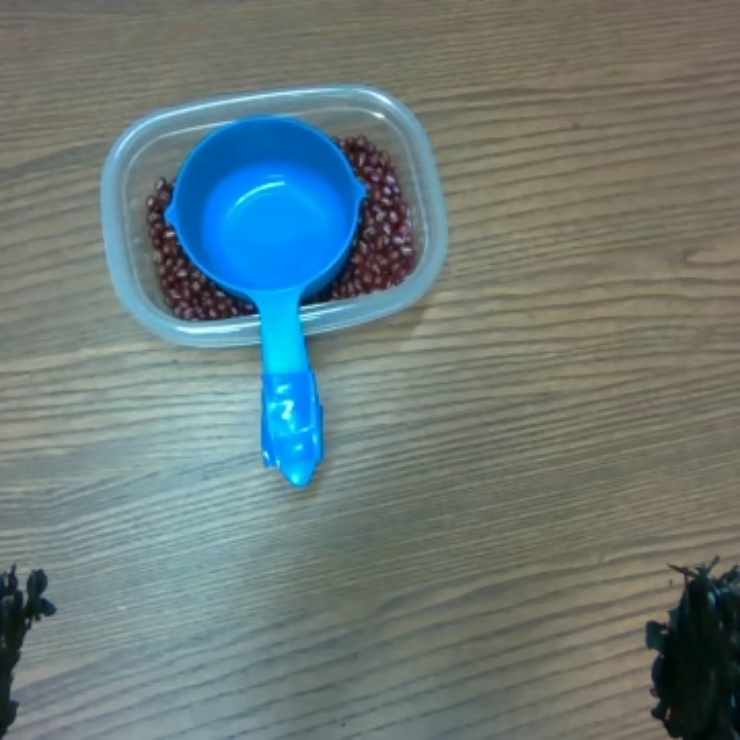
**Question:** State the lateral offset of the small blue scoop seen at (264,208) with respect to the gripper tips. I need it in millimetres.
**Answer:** left: 49 mm

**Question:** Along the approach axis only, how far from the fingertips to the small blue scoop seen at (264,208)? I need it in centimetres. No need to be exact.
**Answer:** around 29 cm

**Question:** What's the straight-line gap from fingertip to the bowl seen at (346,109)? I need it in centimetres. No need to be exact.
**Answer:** around 29 cm

